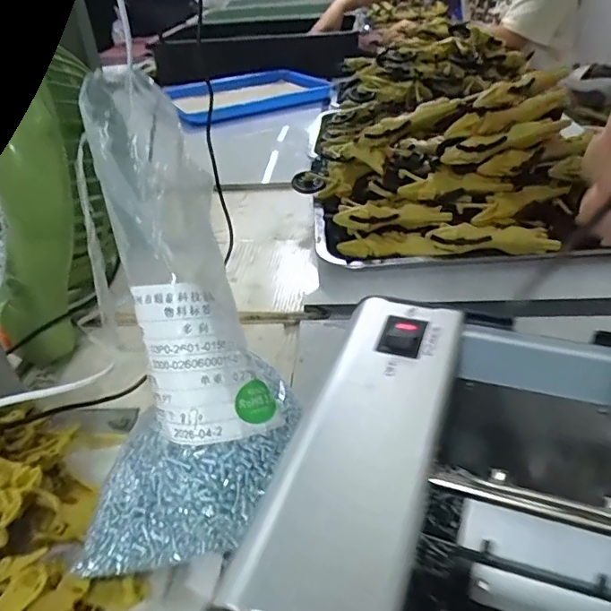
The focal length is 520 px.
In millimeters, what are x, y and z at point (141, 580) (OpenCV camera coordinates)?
(-79, 133, 249)

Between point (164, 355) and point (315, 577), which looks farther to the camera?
point (164, 355)

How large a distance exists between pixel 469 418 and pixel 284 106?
2.973 feet

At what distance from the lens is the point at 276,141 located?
102.1 cm

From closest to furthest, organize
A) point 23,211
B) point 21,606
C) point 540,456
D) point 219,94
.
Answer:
point 540,456, point 21,606, point 23,211, point 219,94

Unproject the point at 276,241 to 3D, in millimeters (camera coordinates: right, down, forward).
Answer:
(-32, -70, 568)

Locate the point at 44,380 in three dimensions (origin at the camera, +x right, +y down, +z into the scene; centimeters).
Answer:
(-20.9, 6.0, 41.2)

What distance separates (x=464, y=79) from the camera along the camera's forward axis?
0.68 m

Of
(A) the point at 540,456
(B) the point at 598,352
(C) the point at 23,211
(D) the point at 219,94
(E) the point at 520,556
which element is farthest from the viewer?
(D) the point at 219,94

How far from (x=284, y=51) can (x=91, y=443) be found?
1.09 meters

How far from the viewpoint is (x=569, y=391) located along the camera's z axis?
18.8 centimetres

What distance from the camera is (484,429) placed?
0.695 feet

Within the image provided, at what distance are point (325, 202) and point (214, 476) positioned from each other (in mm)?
402

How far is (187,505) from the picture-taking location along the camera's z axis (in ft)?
0.75

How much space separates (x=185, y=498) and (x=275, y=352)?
0.20m

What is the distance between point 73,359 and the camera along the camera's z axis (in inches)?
16.67

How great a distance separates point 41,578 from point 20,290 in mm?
207

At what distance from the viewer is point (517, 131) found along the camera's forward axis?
0.48 metres

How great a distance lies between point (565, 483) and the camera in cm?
20.3

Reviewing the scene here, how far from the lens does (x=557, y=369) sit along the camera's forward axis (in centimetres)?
18.5

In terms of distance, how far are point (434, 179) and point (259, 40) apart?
0.85 meters

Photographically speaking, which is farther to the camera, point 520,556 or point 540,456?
point 540,456

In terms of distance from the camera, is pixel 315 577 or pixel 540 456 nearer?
pixel 315 577
